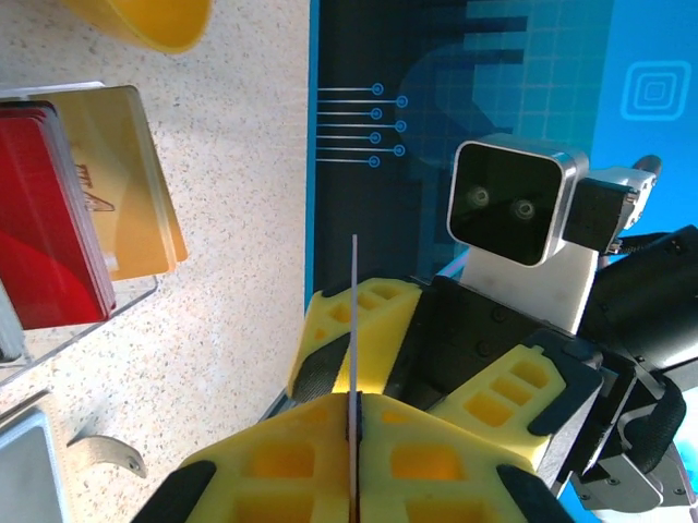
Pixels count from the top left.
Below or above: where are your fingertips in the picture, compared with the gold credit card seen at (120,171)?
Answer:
below
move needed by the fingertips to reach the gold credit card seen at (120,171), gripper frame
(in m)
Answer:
0.104 m to the left, 0.024 m up, 0.114 m forward
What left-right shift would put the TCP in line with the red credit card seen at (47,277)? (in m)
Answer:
0.125 m to the left
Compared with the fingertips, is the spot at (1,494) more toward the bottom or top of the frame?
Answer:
bottom
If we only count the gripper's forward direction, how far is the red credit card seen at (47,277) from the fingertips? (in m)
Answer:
about 0.079 m
